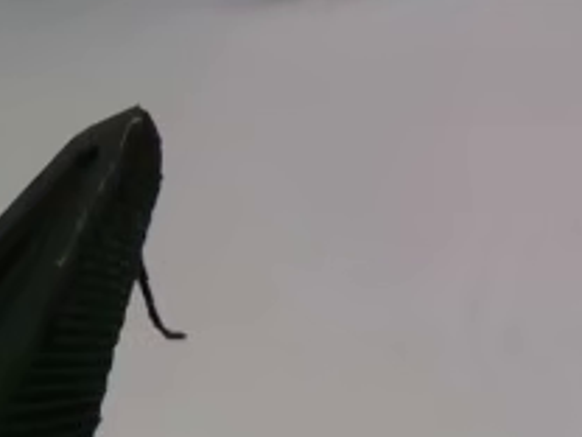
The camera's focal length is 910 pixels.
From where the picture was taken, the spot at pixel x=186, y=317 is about 0.313m away.
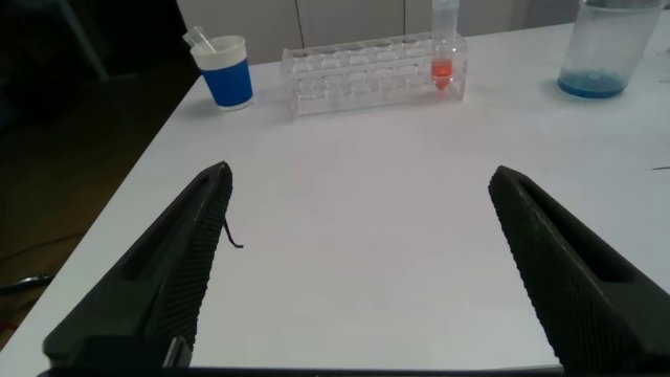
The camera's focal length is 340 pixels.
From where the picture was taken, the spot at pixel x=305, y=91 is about 0.451m away.
